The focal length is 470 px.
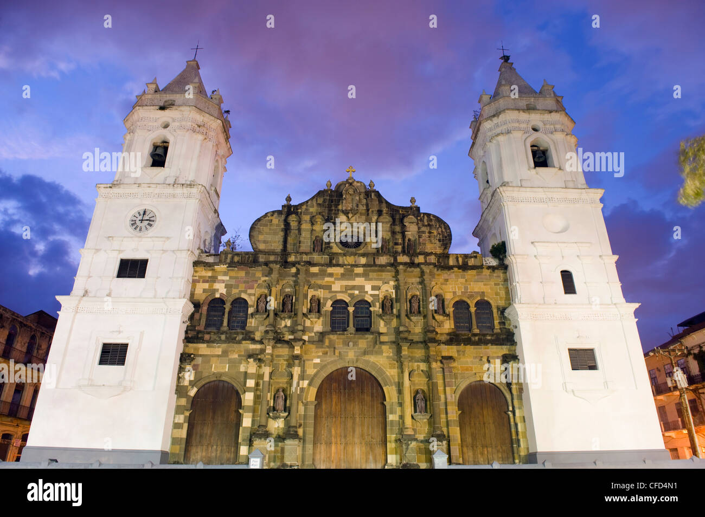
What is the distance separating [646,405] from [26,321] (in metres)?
38.5

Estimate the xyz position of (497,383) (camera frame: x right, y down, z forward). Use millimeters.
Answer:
(6643, 5770, 21672)

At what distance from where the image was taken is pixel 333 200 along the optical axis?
26188 mm

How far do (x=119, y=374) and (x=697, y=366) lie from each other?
124 ft

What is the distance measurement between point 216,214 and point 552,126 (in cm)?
2041

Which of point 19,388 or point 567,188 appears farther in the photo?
point 19,388

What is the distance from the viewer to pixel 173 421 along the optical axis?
20.6 metres

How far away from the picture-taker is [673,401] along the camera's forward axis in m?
37.2

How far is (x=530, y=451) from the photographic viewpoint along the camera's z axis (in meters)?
20.3

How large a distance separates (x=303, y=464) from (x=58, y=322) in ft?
41.6

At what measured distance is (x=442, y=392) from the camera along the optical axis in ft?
69.8

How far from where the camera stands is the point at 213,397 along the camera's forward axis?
2125cm

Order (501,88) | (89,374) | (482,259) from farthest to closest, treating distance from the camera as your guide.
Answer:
(501,88), (482,259), (89,374)

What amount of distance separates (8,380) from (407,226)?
30303mm

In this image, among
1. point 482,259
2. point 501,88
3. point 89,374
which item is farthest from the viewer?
point 501,88

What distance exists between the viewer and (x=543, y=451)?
19.7 m

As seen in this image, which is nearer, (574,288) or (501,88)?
(574,288)

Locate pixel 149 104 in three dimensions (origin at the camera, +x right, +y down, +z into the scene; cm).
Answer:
(-1187, -904, 2762)

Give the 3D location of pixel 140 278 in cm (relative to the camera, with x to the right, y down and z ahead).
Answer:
(-1018, 98, 2266)

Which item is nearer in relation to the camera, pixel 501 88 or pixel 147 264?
pixel 147 264

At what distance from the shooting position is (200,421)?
819 inches

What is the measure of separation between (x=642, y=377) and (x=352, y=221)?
15534 mm
